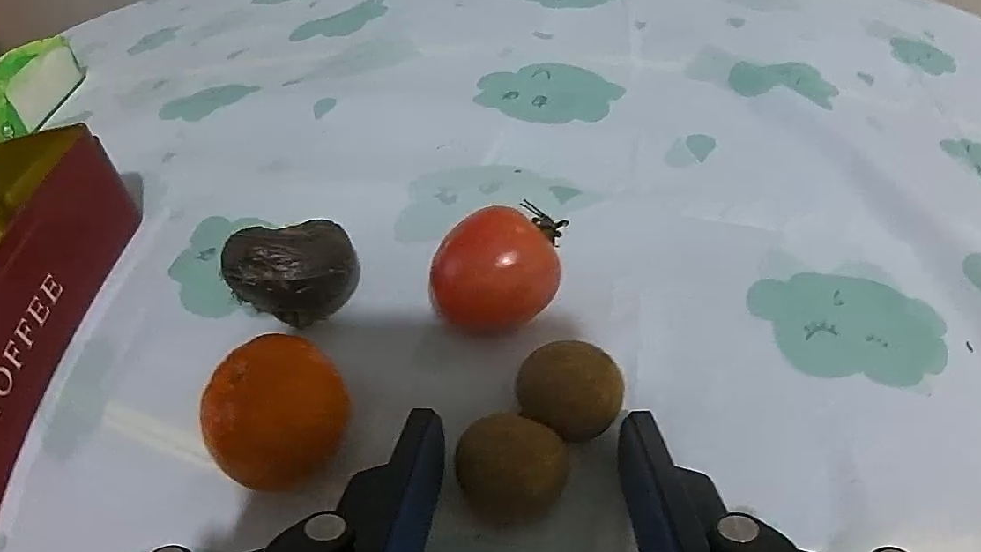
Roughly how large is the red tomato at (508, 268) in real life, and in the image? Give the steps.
True size ≈ 3.3 cm
Edges: (432, 263), (560, 273)
Size in pixels = √((560 − 432)² + (273 − 263)²) = 128 px
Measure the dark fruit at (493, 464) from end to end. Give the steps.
True size ≈ 2.4 cm
Edges: (456, 450), (562, 491)
Size in pixels = √((562 − 456)² + (491 − 450)²) = 114 px
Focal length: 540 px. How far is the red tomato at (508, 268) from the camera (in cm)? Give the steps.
Distance = focal length × true size ÷ size in pixels = 540 × 3.3 ÷ 128 = 13.9 cm
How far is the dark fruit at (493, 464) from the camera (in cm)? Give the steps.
Distance = focal length × true size ÷ size in pixels = 540 × 2.4 ÷ 114 = 11.4 cm
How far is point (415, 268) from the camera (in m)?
0.167
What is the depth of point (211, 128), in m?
0.235
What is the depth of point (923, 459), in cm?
11.4
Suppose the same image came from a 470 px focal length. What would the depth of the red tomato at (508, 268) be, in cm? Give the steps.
Distance = focal length × true size ÷ size in pixels = 470 × 3.3 ÷ 128 = 12.1 cm
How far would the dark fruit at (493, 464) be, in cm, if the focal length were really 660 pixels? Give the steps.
Distance = focal length × true size ÷ size in pixels = 660 × 2.4 ÷ 114 = 13.9 cm
